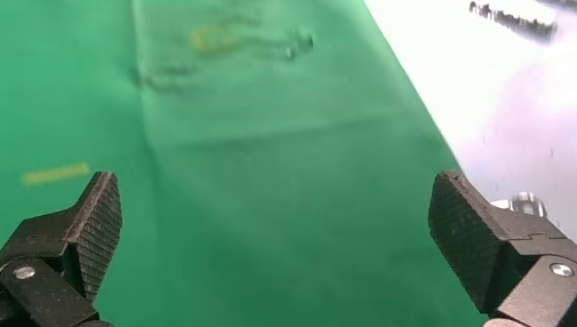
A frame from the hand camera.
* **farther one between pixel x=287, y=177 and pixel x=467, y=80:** Pixel x=467, y=80.
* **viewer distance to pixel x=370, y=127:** 17 inches.
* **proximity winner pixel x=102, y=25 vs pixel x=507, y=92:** Pixel x=102, y=25.
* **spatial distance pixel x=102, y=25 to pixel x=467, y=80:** 17 inches.
